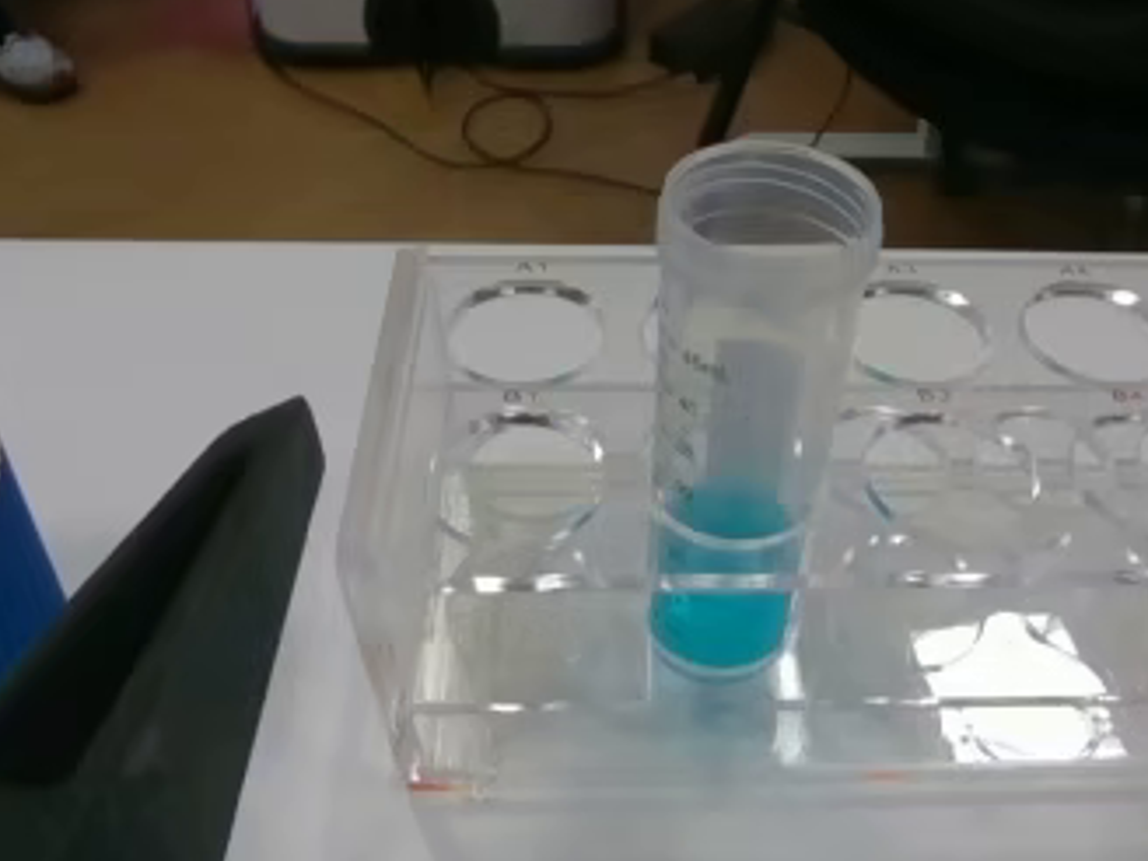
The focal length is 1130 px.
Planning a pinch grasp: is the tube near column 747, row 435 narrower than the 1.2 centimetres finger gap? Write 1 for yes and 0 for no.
0
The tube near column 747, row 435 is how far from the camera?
0.166 metres
